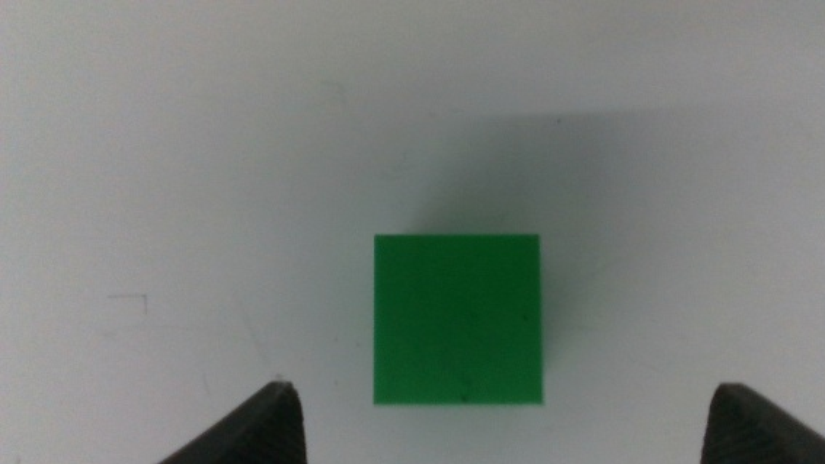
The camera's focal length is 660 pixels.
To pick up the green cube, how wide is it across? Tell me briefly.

About 0.047 metres.

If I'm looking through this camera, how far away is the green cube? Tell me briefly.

It's 0.189 metres away.

